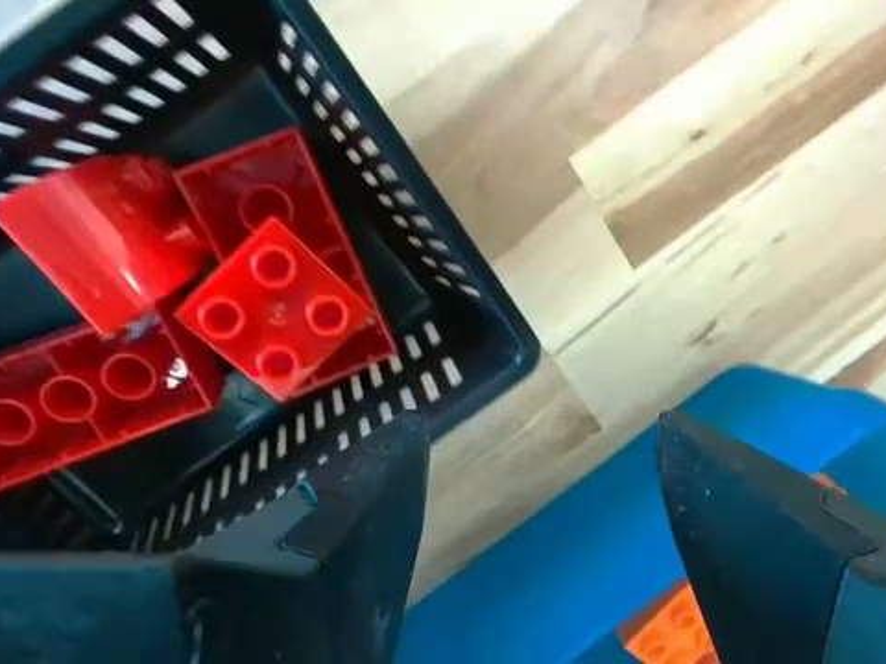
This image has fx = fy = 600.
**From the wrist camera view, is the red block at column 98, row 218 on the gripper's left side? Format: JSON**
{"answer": true}

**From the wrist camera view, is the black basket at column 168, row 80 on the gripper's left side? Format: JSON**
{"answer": true}

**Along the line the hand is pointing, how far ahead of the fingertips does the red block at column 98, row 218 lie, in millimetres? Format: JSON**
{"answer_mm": 30}

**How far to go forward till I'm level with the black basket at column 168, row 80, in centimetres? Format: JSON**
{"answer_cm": 5.9}

